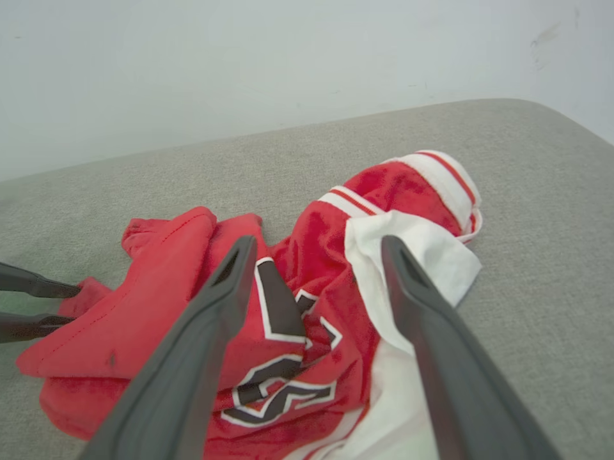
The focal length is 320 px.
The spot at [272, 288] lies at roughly 15 cm from the camera.
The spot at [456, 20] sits 48 cm from the camera.
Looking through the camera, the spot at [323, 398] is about 14 cm away.
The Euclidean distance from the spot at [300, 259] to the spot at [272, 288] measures 2 cm.
